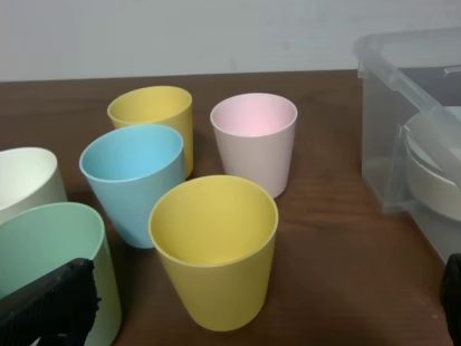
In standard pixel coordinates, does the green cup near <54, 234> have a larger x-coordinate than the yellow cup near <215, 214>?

no

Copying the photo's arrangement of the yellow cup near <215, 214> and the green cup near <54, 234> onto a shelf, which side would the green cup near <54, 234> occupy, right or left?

left

